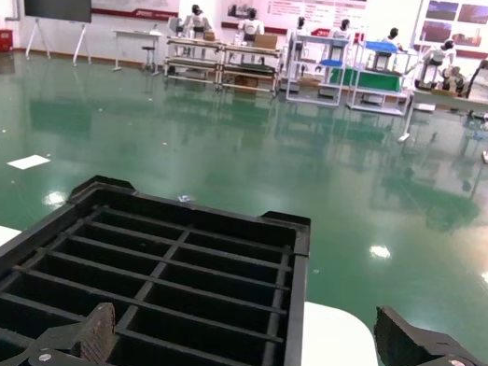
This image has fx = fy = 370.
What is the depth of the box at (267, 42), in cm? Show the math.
Real size ≈ 40.3 cm
Endpoints: (254, 42), (277, 42)
Size in pixels = 277 - 254 = 23 px
Distance from the camera = focal length * real size / size in pixels = 370 * 40.3 / 23 = 648.3 cm
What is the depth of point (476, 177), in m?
3.660
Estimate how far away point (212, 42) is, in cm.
642.9
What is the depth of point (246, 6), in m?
6.827
